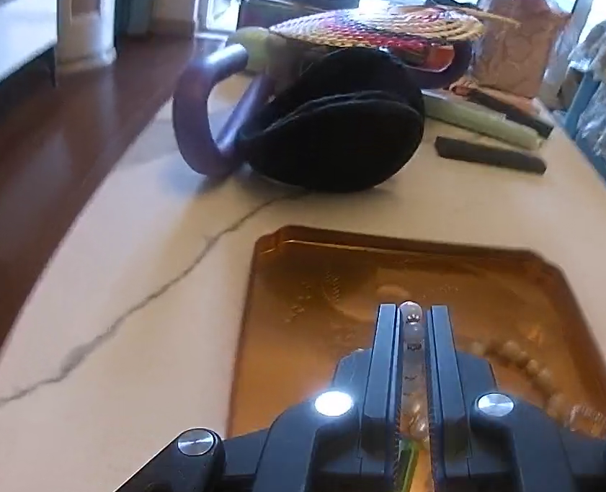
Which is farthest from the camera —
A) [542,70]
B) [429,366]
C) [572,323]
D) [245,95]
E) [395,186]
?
[542,70]

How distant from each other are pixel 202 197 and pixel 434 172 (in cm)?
25.0

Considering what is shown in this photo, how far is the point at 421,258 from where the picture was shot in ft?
1.140

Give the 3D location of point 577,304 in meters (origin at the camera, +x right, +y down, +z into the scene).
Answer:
(0.217, 0.052, 0.305)

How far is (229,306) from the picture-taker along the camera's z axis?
0.299m

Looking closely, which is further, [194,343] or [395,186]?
[395,186]

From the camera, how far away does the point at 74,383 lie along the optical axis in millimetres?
236

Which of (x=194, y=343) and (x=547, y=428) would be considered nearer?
(x=547, y=428)

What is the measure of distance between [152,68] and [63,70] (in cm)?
37.2

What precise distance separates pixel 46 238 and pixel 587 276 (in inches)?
39.85

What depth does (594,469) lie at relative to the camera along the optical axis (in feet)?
0.181

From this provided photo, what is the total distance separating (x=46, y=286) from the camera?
0.284 m

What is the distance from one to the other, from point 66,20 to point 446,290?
63.96 inches

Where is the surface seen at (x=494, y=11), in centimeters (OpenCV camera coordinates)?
(33.4, -43.0, 67.1)

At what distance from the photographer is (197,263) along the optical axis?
323mm

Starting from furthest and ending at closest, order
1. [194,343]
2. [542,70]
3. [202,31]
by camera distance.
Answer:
1. [202,31]
2. [542,70]
3. [194,343]

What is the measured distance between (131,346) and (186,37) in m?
2.002

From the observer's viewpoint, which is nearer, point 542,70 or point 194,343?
point 194,343

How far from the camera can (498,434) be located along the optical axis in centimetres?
7.2

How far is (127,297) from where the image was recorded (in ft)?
0.953

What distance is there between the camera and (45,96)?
1315 mm

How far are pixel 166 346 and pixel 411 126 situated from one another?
24.6 centimetres

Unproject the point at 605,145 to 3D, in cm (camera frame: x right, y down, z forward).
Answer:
(100.6, -32.8, 120.7)
